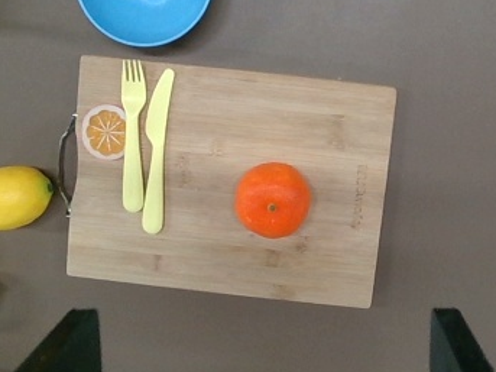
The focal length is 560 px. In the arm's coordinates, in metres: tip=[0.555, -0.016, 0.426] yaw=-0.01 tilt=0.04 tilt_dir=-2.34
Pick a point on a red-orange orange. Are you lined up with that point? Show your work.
Red-orange orange: pixel (274, 199)
Spot straight below the gripper: (303, 122)
Offset right in the picture ≈ -0.026 m
Offset up in the picture ≈ -0.062 m
Picture right, in the arm's axes = (cos(yaw), sin(yaw)) = (cos(-0.01), sin(-0.01)) = (1.000, -0.010)
Picture up, in the arm's axes = (-sin(yaw), cos(yaw)) = (0.010, 1.000)
Move = offset right × picture right + offset up × picture up = -0.026 × (1.000, -0.010) + (-0.062) × (0.010, 1.000) = (-0.027, -0.062) m
Goal = tip + move = (0.555, -0.016) + (-0.027, -0.062) = (0.528, -0.078) m
Distance to move = √((-0.027)² + (-0.062)²) = 0.068 m
Lined up (within 0.02 m)? 0.068 ≥ 0.02, so no
